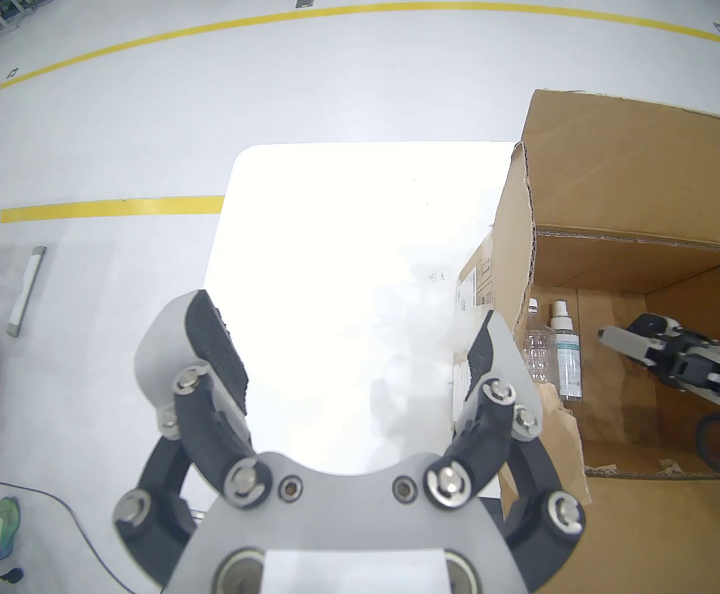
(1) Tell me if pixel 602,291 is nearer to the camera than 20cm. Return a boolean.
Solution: false
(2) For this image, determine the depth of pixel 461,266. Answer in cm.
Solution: 44.2
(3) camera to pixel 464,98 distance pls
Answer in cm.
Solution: 129.8
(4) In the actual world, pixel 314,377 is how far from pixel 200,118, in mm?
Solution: 1706
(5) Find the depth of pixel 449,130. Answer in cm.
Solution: 125.5
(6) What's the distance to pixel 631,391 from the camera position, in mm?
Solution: 359
